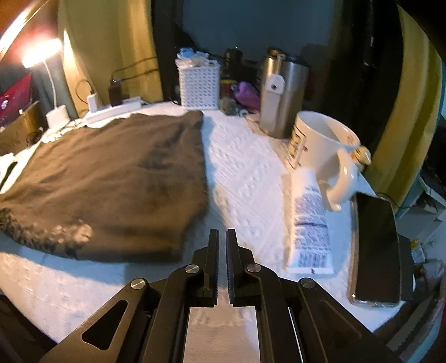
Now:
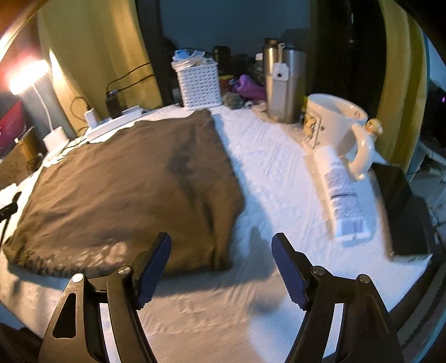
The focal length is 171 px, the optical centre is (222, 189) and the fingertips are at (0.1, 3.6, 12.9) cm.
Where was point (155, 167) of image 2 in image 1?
[136, 159]
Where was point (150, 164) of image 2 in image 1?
[132, 155]
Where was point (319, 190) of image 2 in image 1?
[286, 213]
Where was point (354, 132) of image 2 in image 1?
[338, 158]
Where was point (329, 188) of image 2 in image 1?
[296, 214]
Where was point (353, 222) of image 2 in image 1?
[314, 255]
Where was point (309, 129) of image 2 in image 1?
[292, 148]
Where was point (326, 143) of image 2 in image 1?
[307, 165]
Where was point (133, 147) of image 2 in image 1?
[122, 136]
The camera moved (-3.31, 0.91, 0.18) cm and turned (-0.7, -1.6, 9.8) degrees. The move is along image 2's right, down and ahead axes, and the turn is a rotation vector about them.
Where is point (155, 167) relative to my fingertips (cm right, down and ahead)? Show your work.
In image 1: (136, 159)
Lens distortion: too large to triangulate
Estimated depth ≈ 22.7 cm
Right of the camera ≈ -9.4 cm
Down from the camera ≈ -3.1 cm
Offset = (right, down, depth) − fingertips = (-9.4, -3.1, 22.7) − (0.1, 3.6, 12.9) = (-9.5, -6.7, 9.8) cm
Between the fingers? no
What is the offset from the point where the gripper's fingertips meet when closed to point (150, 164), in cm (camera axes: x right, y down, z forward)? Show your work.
In image 1: (132, 155)
Lens distortion: too large to triangulate
Estimated depth ≈ 23.5 cm
Right of the camera ≈ -10.7 cm
Down from the camera ≈ -3.8 cm
Offset = (right, down, depth) − fingertips = (-10.7, -3.8, 23.5) − (0.1, 3.6, 12.9) = (-10.8, -7.4, 10.6) cm
Between the fingers? no
